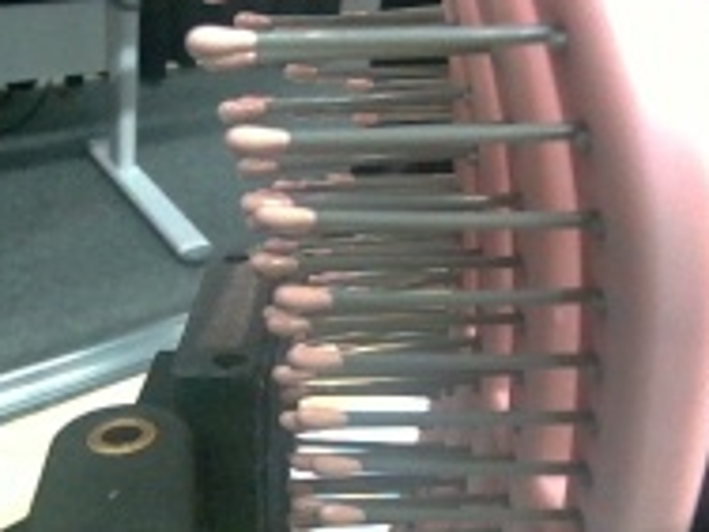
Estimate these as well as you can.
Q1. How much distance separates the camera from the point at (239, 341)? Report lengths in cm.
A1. approx. 8.5 cm

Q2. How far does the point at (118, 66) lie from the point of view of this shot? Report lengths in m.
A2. approx. 1.663 m

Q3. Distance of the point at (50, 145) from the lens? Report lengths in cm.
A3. approx. 189.6 cm

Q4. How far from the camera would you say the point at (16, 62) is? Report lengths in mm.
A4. approx. 1594 mm

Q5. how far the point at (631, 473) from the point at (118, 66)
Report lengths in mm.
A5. approx. 1728 mm

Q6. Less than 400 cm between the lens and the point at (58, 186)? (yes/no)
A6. yes

